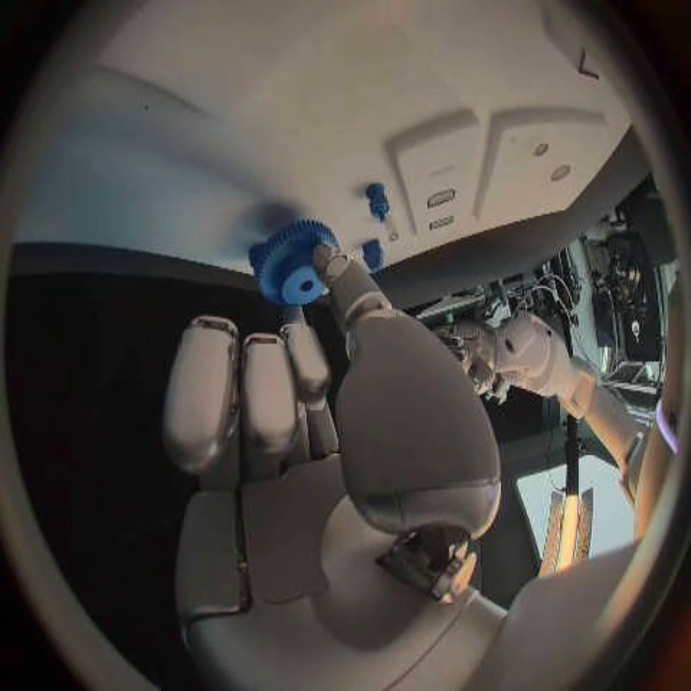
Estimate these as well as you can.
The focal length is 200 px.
Q1. Depth difference? point x=367, y=172 vs. point x=297, y=153.
A1. 0.022 m.

Q2. How much distance separates the camera from point x=232, y=254?
[A] 0.217 m
[B] 0.094 m
[C] 0.142 m
[D] 0.330 m
A2. C

Q3. Checking: how far is point x=428, y=219 from my camera right now?
[A] 0.084 m
[B] 0.257 m
[C] 0.147 m
A3. C

